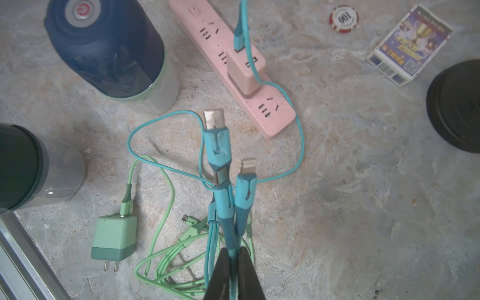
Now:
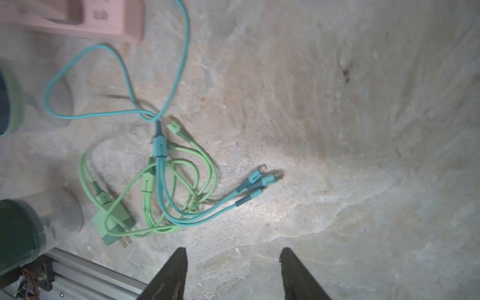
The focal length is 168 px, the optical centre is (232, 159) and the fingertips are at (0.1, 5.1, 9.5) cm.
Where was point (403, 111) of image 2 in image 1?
out of view
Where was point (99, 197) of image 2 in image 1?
[125, 204]
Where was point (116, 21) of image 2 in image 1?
[272, 126]
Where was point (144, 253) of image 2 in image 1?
[114, 286]
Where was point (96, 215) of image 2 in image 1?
[108, 221]
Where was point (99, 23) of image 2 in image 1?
[258, 111]
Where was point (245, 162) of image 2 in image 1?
[278, 290]
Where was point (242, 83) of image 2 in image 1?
[315, 237]
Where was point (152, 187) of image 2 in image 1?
[188, 243]
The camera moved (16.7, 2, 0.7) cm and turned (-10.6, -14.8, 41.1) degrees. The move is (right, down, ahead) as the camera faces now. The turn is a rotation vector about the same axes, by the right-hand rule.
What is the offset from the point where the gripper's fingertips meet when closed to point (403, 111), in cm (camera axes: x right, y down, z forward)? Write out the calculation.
Same point in image 1: out of view, so can't triangulate
Estimated depth ~ 14.1 cm
Right of the camera ~ 14.3 cm
Down from the camera ~ -3.8 cm
Offset = (right, down, depth) - fingertips = (14.3, -3.8, 14.1) - (0.1, 5.1, 9.5) = (14.2, -8.9, 4.6) cm
Between the fingers? no
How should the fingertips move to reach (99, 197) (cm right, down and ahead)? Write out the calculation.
Same point in image 1: (125, 204)
Lens distortion: small
Corrected for the turn = (125, 204) rotated by (10.6, 14.8, -41.1) degrees = (216, 208)
Disparity in x = 216 - 99 = 117 px
Pixels from centre = 216 - 232 = -16 px
Depth = (focal length * move right - pixels from centre * move ahead) / disparity = (168 * 16.7 - (-16) * 0.7) / 117 = (2805.6 - (-11.2)) / 117 = 2816.8 / 117 = 24.1 cm
Right of the camera ~ -19.1 cm
Down from the camera ~ 5.0 cm
Offset = (right, down, depth) - fingertips = (-19.1, 5.0, 24.1) - (0.1, 5.1, 9.5) = (-19.2, -0.1, 14.6) cm
Between the fingers? no
